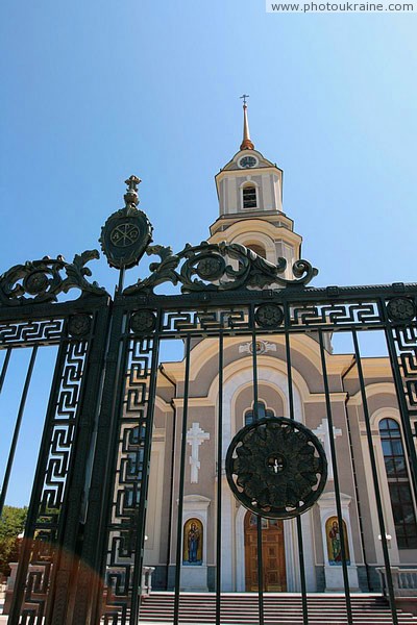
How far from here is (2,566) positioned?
100.0 feet

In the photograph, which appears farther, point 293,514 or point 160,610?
point 160,610

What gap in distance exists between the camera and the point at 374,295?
4621 mm

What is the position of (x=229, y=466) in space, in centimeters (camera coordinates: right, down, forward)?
(17, 124, 395)

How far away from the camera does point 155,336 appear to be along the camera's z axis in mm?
4695

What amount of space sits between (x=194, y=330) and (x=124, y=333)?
683 millimetres

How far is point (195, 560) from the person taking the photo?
1518cm

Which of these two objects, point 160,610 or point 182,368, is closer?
point 160,610

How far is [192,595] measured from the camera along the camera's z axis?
1309 cm

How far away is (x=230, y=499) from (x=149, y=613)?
5.47 metres

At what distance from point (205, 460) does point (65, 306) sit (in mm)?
13223

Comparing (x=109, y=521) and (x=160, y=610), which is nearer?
(x=109, y=521)

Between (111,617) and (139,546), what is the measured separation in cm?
52

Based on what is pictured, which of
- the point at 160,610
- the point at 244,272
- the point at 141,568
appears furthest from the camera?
the point at 160,610

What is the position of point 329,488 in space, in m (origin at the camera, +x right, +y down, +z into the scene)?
(3.93, 5.68, 15.84)

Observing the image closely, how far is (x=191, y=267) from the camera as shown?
16.2 feet

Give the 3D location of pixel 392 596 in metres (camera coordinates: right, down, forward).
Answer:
(1.24, 1.92, 3.30)

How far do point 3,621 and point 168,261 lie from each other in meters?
8.51

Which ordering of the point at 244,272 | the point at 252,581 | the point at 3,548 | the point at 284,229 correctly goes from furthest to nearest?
the point at 3,548, the point at 284,229, the point at 252,581, the point at 244,272

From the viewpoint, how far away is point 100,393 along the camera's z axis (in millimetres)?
4402

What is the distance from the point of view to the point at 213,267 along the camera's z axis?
4.92 meters

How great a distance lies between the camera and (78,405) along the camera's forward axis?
4.38 metres

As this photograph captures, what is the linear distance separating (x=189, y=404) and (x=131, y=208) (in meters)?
13.2
